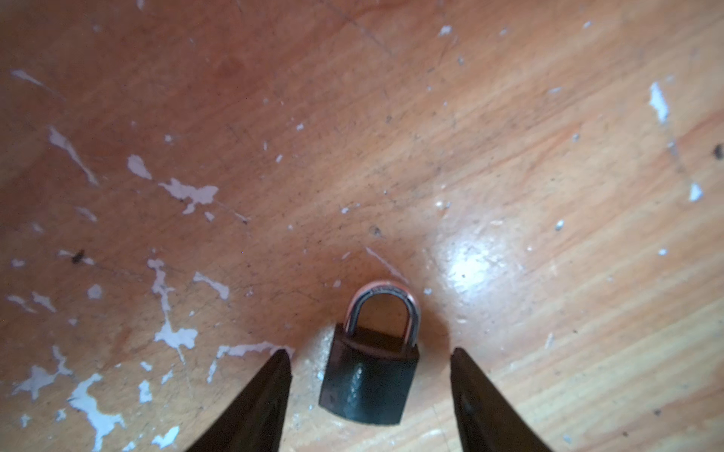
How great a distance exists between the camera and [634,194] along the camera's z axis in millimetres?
90

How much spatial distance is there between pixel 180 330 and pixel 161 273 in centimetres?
2.3

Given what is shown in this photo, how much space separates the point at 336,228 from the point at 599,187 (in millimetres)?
95

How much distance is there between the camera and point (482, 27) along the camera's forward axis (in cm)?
8.2

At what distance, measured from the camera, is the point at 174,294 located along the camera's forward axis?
9.9cm

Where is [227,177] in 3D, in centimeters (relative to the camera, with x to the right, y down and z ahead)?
(-5.0, -1.3, 9.1)

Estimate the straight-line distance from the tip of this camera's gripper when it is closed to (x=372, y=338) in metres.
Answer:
0.009

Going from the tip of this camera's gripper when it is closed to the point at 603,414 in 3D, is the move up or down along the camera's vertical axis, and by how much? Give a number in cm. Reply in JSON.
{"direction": "down", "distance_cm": 2.6}

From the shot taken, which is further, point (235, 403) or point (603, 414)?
point (603, 414)

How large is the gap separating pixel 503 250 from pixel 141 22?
5.66 inches

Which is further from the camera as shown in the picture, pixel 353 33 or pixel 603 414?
pixel 603 414

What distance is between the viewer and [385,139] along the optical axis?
88 mm

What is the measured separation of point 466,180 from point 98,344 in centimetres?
15.7

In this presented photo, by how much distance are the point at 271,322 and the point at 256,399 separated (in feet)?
0.108

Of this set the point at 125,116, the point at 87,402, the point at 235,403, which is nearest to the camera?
the point at 235,403

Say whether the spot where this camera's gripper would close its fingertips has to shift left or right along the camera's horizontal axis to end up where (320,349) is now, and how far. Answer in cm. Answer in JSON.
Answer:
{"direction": "left", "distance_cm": 1.8}

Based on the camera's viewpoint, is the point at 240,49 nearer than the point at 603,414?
Yes

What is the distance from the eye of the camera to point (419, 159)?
0.292ft

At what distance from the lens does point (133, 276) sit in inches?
3.86

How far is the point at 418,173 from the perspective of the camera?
0.294 ft

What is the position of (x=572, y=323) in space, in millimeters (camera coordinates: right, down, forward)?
(79, 39, 99)

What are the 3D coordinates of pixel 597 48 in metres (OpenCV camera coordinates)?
(0.075, -0.051, 0.082)

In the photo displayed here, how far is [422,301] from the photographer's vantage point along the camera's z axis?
0.098m

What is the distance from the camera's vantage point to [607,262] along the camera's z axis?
0.310ft

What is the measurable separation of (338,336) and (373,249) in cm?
3.2

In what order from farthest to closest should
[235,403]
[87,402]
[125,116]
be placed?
[87,402] > [125,116] > [235,403]

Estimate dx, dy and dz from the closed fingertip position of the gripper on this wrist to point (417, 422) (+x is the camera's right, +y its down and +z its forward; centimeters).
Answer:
(2.2, 3.0, 1.4)
